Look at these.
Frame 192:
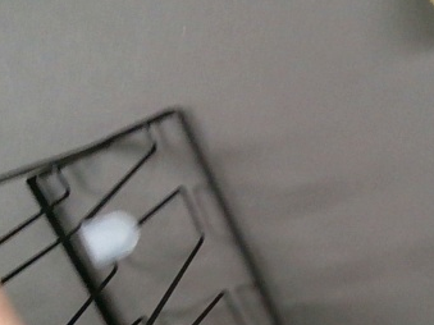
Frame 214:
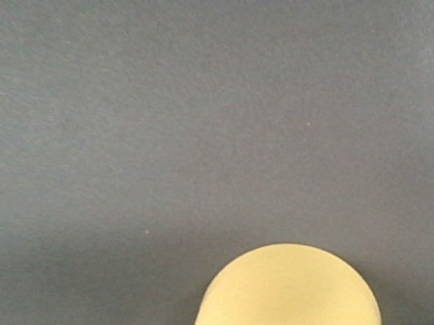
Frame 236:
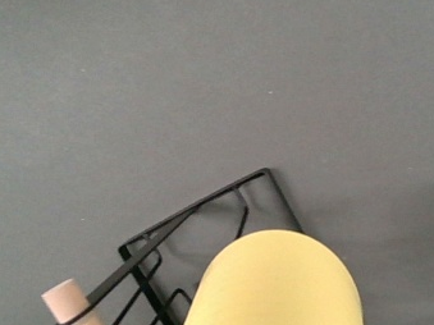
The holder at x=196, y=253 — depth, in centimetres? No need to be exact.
About 38 cm.
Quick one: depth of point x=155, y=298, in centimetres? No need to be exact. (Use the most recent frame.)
About 39 cm.
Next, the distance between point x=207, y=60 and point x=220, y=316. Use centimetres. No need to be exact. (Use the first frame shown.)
About 20 cm.
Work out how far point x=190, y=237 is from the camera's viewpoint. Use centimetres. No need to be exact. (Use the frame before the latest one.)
About 20 cm.
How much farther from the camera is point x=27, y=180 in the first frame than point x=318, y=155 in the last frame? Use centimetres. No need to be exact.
5 cm.
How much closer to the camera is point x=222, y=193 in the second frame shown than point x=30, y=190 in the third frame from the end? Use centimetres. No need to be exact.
21 cm.
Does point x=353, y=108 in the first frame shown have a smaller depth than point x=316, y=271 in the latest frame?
No.
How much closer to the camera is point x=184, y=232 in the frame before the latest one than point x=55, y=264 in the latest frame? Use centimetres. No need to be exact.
21 cm.
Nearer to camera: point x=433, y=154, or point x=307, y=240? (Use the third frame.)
Point x=307, y=240.
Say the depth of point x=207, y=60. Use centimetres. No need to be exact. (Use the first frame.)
About 37 cm.
